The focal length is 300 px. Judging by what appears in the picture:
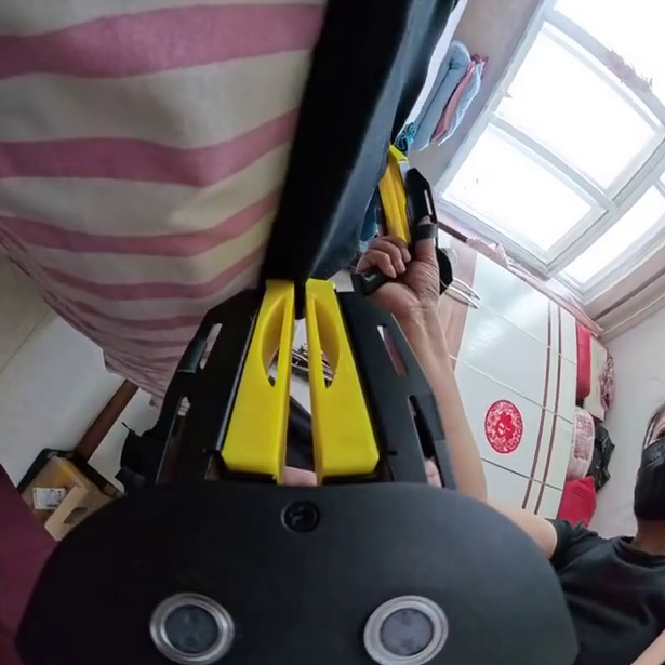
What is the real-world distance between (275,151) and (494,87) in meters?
2.268

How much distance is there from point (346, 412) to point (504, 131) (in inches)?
108.02

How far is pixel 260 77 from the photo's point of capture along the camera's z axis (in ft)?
0.197

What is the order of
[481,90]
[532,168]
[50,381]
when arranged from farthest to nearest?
[532,168] → [481,90] → [50,381]

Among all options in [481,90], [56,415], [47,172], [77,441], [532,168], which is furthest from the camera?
[532,168]

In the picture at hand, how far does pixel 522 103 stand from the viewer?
162.0cm

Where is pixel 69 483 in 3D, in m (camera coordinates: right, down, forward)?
(-1.099, 0.733, 0.935)

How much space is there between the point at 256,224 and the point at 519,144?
110.52 inches

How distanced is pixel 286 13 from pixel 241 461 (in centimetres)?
11.1

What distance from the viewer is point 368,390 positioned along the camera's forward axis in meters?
0.084

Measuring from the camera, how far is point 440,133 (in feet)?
4.697

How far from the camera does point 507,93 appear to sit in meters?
1.502

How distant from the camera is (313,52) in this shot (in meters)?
0.066

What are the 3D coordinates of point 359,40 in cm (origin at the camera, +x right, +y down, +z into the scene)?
(1.1, -7.9, 5.9)

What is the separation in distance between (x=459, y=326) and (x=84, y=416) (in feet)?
7.355

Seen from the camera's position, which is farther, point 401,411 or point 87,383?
point 87,383

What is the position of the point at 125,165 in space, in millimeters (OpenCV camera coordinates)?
(-57, -45, 63)

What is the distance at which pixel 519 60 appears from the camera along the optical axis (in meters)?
1.200

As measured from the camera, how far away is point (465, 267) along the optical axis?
221.7 centimetres

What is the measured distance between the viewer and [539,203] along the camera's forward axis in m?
2.336

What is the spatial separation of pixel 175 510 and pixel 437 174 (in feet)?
8.544

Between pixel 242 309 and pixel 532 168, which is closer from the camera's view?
pixel 242 309
